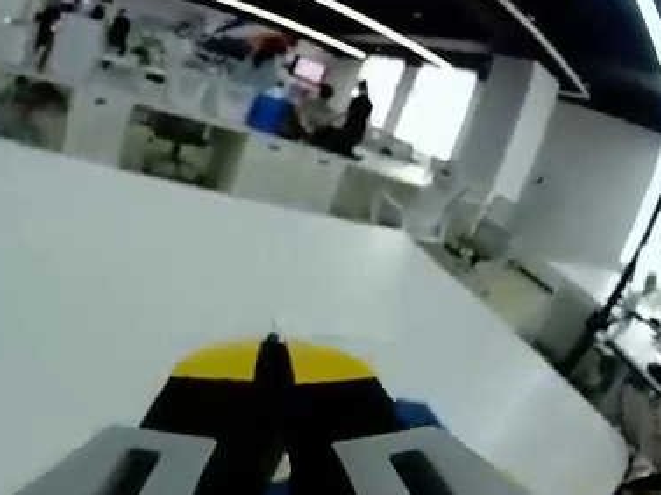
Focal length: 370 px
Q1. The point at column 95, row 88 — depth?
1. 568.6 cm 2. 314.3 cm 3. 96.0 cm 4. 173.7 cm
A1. 4.

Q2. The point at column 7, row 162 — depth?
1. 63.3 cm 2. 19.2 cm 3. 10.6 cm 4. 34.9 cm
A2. 1.

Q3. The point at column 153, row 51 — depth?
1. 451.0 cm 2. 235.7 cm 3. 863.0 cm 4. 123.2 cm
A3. 1.

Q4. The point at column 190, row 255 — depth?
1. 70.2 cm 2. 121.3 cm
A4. 1.

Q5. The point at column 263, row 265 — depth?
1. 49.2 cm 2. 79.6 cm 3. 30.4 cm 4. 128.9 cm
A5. 2.

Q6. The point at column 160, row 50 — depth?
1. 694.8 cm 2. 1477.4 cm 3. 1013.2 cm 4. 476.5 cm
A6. 4.

